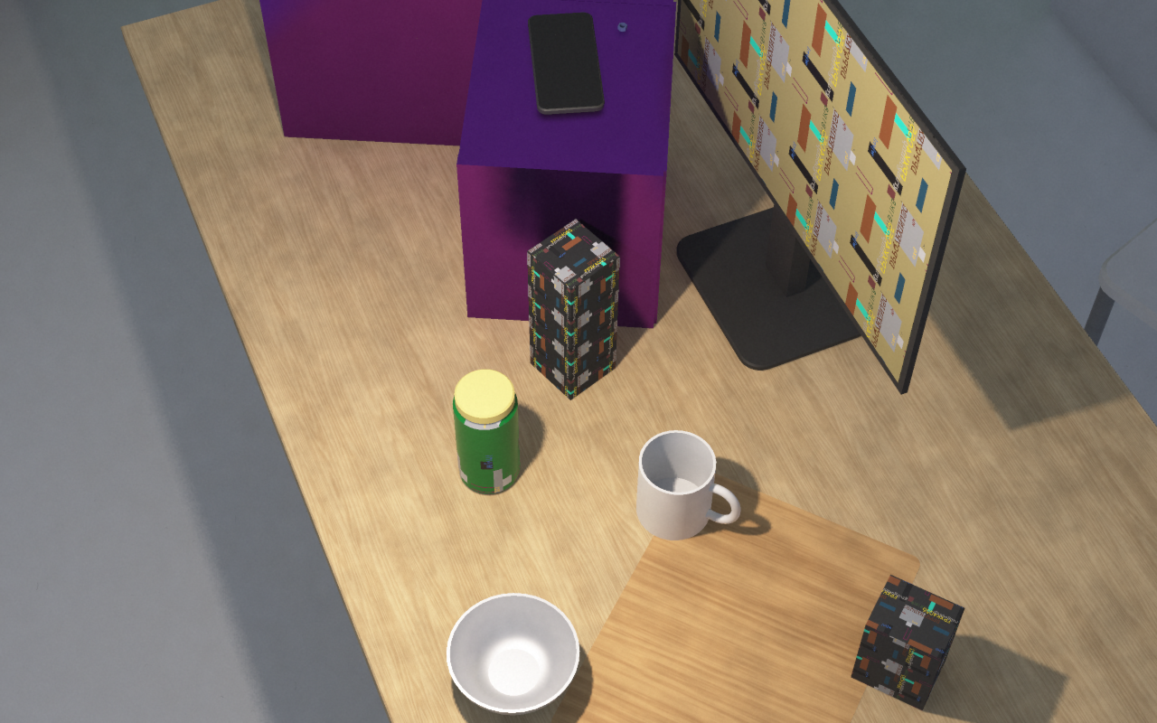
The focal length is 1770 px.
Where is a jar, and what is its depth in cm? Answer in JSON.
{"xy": [486, 431], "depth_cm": 187.4}
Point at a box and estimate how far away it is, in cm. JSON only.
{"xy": [907, 642], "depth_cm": 174.0}
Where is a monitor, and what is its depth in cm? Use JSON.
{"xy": [823, 183], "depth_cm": 190.1}
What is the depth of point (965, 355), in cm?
209.7
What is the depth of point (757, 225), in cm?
220.4
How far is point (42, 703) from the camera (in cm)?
271.7
